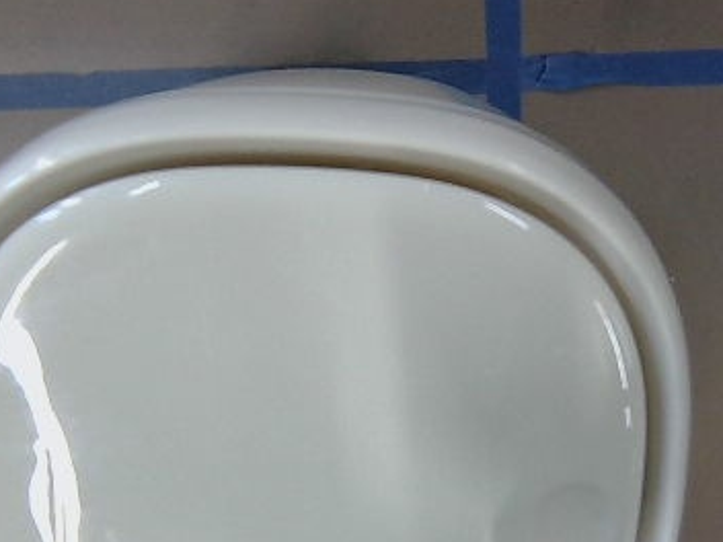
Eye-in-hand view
Question: Which has the larger depth value, the point at [128, 483] or the point at [364, 25]?
Answer: The point at [364, 25].

Question: At what distance from the camera does the point at [551, 54] appear?
Answer: 27.1cm.

Question: Where along the depth axis is the point at [259, 393], counting from the camera?
Answer: 15.7cm.

Question: distance from the point at [259, 393] to the point at [128, 483]?
Answer: 2.7cm.

Question: Estimate the true distance between the point at [224, 436] and the point at [368, 107].
Answer: 5.9cm.

Question: In three-dimensional space, how far apart are the point at [364, 25] and the point at [551, 54]?
Answer: 5.4cm.

Question: Compute the depth of the point at [368, 107] in camera coordinates.
Answer: 14.6cm.

Question: At what distance from the camera does the point at [224, 436] appear?
Answer: 15.9cm.

